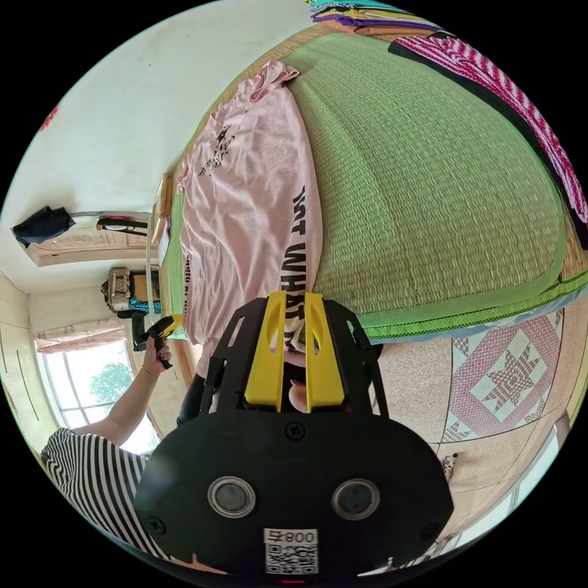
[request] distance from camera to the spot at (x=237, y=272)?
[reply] 25.8cm
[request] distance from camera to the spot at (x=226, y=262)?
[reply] 27.9cm
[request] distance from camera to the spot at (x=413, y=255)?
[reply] 11.2cm
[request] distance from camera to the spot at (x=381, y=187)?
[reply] 12.2cm
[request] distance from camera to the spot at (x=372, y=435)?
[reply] 4.1cm
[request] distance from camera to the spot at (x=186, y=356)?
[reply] 252.5cm
